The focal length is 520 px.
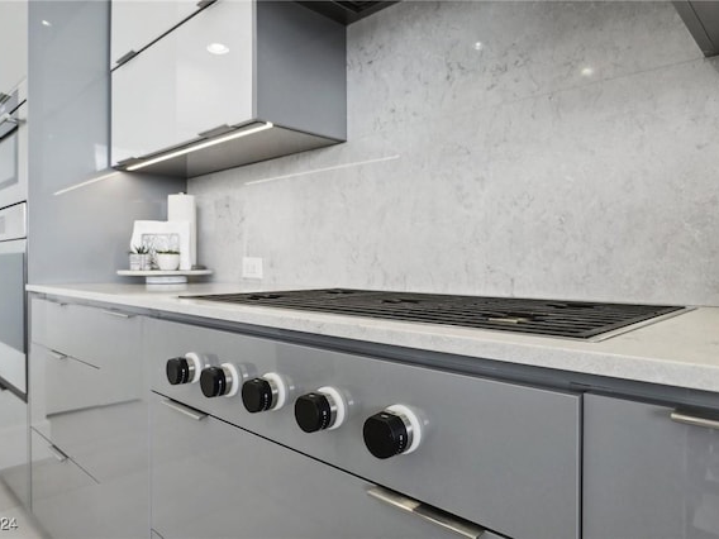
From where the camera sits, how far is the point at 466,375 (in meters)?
0.63

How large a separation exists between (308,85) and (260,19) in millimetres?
230

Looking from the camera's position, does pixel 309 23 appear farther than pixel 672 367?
Yes

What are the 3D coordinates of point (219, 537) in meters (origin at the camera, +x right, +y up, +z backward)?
(-0.27, -0.52, -1.01)

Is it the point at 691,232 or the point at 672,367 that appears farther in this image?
the point at 691,232

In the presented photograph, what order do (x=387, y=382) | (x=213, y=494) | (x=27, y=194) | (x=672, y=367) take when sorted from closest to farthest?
(x=672, y=367) → (x=387, y=382) → (x=213, y=494) → (x=27, y=194)

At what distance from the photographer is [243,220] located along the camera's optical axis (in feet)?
6.89

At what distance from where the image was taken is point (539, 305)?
1.07m

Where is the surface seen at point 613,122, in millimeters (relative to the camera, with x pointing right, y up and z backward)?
(550, 320, -1145)

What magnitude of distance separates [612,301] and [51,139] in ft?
6.93

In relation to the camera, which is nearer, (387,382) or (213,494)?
(387,382)

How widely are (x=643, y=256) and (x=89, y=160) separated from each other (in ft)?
6.87

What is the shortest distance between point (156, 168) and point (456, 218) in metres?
1.44

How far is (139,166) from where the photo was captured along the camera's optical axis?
2.19 meters

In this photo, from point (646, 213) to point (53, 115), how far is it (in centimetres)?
214

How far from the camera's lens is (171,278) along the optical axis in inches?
84.0

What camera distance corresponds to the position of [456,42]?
4.69 ft

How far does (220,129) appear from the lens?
1.59 meters

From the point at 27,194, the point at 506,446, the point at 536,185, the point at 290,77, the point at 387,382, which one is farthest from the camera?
the point at 27,194

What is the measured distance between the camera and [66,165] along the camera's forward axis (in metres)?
2.13

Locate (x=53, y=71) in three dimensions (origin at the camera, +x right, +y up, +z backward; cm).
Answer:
(-124, 80, -210)

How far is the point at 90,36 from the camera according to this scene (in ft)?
7.14

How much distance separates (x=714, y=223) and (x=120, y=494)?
1.53 meters
